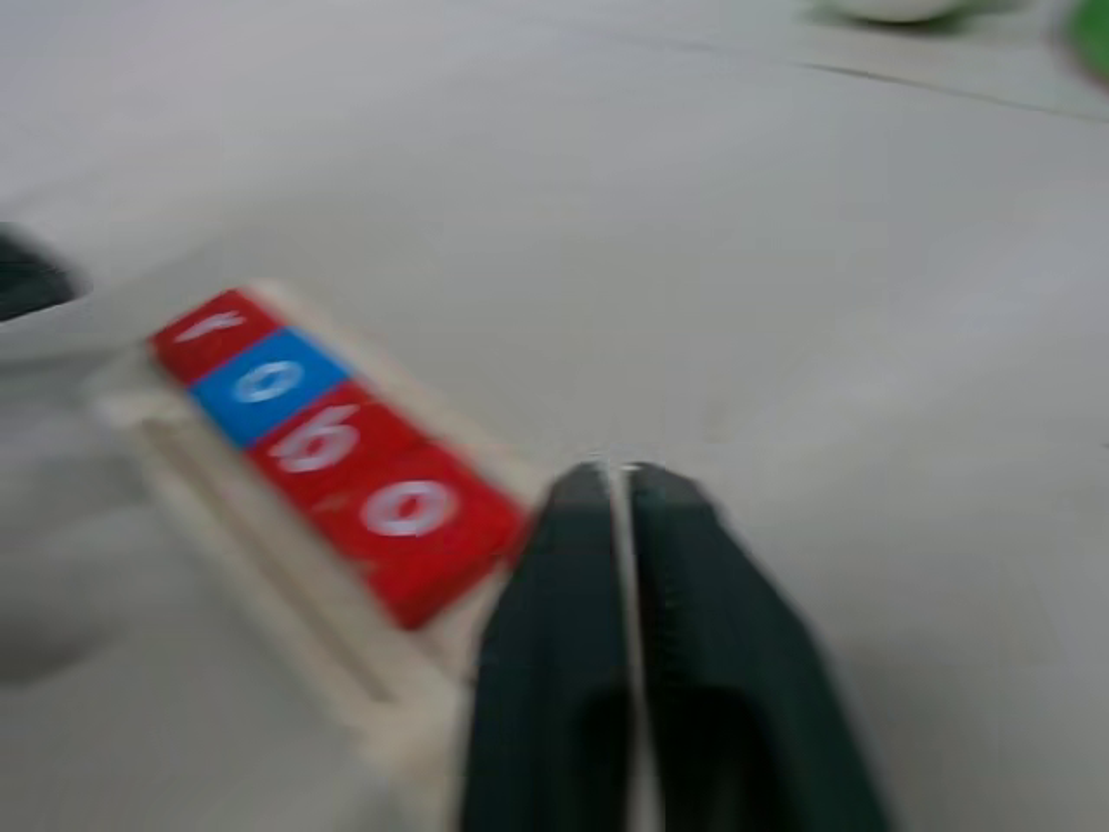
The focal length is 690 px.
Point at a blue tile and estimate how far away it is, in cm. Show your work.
Position in the image: (252, 394)
Edges: (214, 420), (316, 349)
Span in the image = √((316 − 214)² + (420 − 349)²) = 124 px
Physical span ≈ 3.0 cm
Distance from the camera = focal length × physical span ÷ span in the image = 690 × 3.0 ÷ 124 = 16.7 cm
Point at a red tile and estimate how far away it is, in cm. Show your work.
Position in the image: (220, 328)
Edges: (163, 364), (257, 305)
Span in the image = √((257 − 163)² + (364 − 305)²) = 111 px
Physical span ≈ 2.9 cm
Distance from the camera = focal length × physical span ÷ span in the image = 690 × 2.9 ÷ 111 = 18.0 cm
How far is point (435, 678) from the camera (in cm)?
12.1
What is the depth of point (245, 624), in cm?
13.7
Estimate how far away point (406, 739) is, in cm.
11.7
